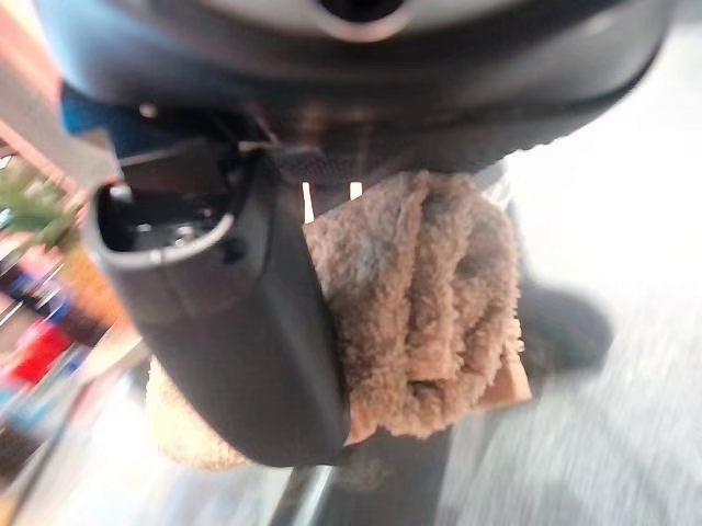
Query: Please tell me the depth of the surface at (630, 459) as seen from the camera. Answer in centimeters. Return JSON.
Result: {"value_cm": 9.6}
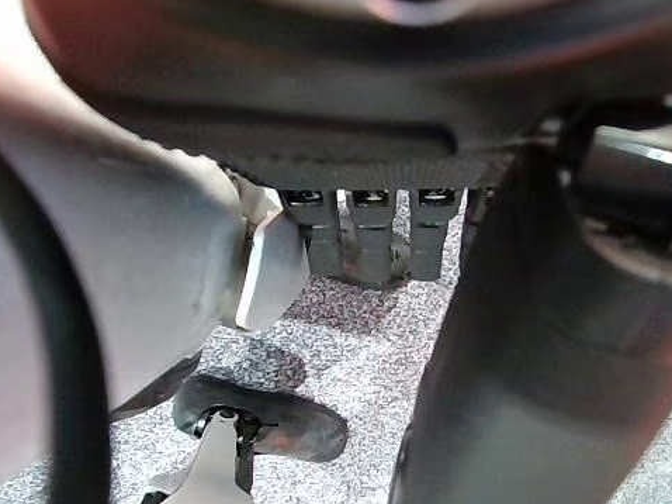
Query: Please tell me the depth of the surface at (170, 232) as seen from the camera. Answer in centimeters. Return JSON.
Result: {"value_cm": 10.4}
